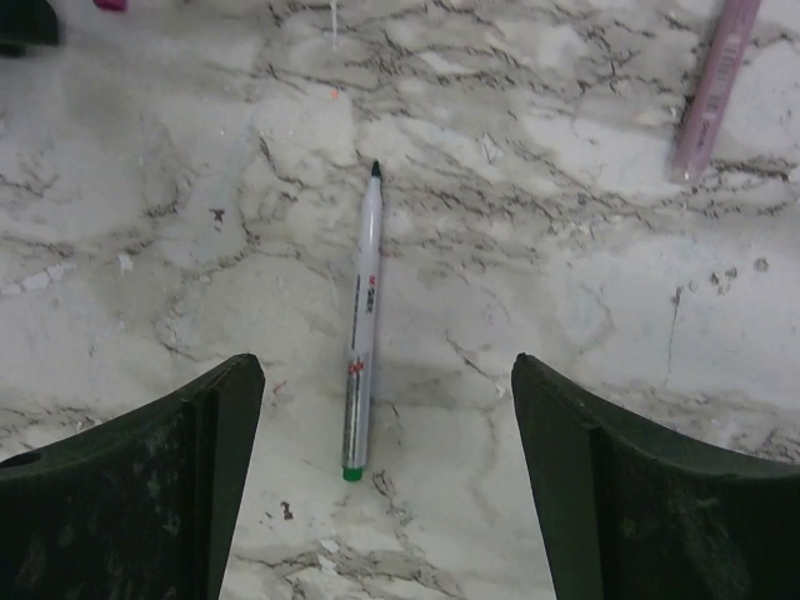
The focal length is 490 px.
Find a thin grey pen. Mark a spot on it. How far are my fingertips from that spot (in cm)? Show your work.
Where the fingertips would meet: at (384, 368), depth ≈ 14.9 cm
Thin grey pen: at (360, 363), depth ≈ 20.4 cm
Ahead = object depth - fingertip depth = 20.4 - 14.9 = 5.5 cm
Right of the fingertips ≈ -1.2 cm
Down from the fingertips ≈ 0.5 cm
Total distance = sqrt(ahead^2 + right^2 + down^2) = sqrt(5.5^2 + (-1.2)^2 + 0.5^2) = 5.7 cm
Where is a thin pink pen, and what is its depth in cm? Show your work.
Position in the image: (713, 88)
Edges: (699, 85), (729, 95)
Apparent span = sqrt((729 - 699)^2 + (95 - 85)^2) = 32 px
Physical span ≈ 1.1 cm
Distance = focal length * physical span / apparent span = 490 * 1.1 / 32 = 16.8 cm
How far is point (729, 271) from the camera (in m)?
0.20
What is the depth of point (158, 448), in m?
0.09
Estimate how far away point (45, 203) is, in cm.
20.7
